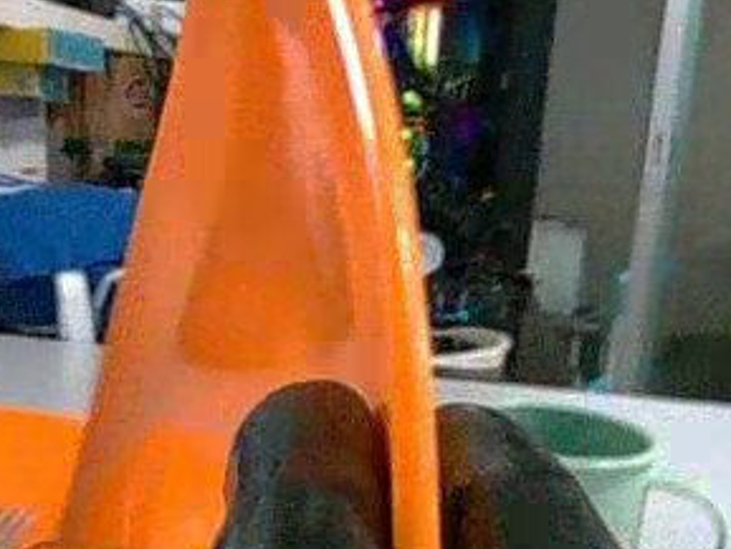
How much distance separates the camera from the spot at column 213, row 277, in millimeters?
188 mm
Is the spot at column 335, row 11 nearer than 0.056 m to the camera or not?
No
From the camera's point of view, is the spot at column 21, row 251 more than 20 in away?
Yes
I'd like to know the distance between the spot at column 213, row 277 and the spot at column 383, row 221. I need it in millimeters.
105 mm
